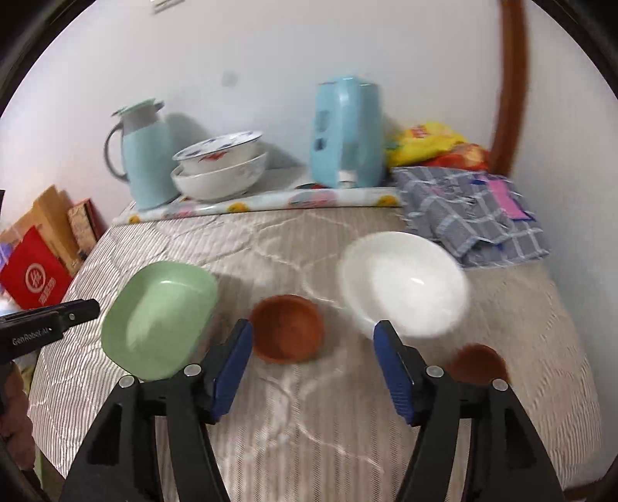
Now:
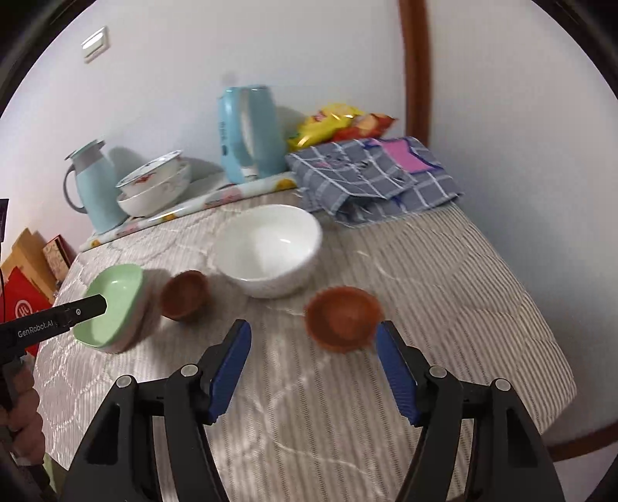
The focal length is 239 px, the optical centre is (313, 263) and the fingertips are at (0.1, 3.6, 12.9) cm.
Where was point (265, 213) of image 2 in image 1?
[395, 241]
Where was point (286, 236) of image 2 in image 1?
[419, 275]
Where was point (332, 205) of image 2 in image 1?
[460, 246]
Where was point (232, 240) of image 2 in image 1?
[359, 267]
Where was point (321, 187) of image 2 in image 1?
[446, 221]
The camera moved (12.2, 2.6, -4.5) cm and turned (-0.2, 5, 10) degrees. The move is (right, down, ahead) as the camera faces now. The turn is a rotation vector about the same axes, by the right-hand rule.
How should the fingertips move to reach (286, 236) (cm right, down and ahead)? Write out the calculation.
Same point in image 1: (419, 275)
Lens distortion: small
Without the rotation = (419, 275) rotated by (0.2, -5, -10) degrees = (395, 258)
Shift in x = 395 - 286 = 109 px
Pixels from centre = 395 - 313 = 82 px
Depth = (focal length × move right - pixels from centre × move ahead) / shift = (239 × 12.2 - 82 × (-4.5)) / 109 = (2915.8 - (-369)) / 109 = 3284.8 / 109 = 30.1 cm
Right of the camera = (x - centre x) × depth / focal length = (286 - 313) × 30.1 / 239 = -3.4 cm
Down from the camera = (y - centre y) × depth / focal length = (236 - 263) × 30.1 / 239 = -3.4 cm
Offset = (right, down, depth) - fingertips = (-3.4, -3.4, 30.1) - (0.1, 3.6, 12.9) = (-3.5, -7.0, 17.2) cm
Between the fingers? no
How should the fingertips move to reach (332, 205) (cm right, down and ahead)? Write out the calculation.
Same point in image 1: (460, 246)
Lens distortion: too large to triangulate
Depth by eye ≈ 30.7 cm
Right of the camera ≈ 2.5 cm
Down from the camera ≈ -7.6 cm
Offset = (right, down, depth) - fingertips = (2.5, -7.6, 30.7) - (0.1, 3.6, 12.9) = (2.4, -11.2, 17.8) cm
Between the fingers? no
